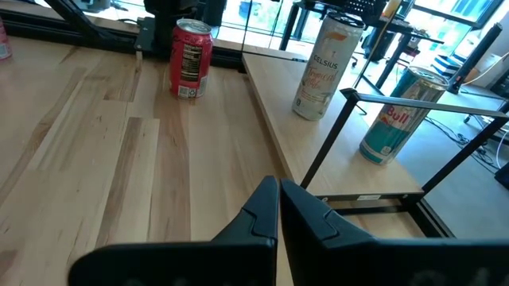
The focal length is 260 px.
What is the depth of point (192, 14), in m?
0.534
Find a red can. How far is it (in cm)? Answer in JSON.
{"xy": [192, 48], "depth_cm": 39.4}
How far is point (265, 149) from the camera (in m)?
0.412
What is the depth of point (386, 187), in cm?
34.4
